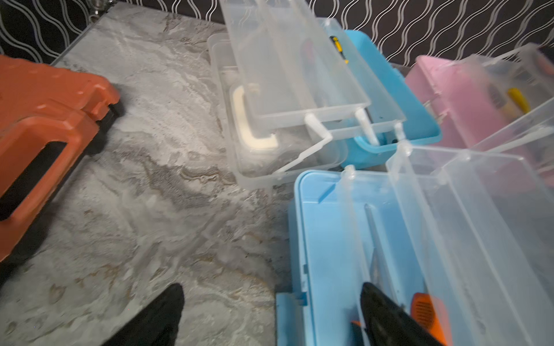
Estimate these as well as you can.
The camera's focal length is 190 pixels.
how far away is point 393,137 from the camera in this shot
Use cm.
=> Around 27.2 cm
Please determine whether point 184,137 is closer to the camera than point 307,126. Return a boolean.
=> False
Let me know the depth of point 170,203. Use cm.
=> Around 24.2 cm
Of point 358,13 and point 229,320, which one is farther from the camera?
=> Point 358,13
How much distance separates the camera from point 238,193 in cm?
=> Around 26.3 cm
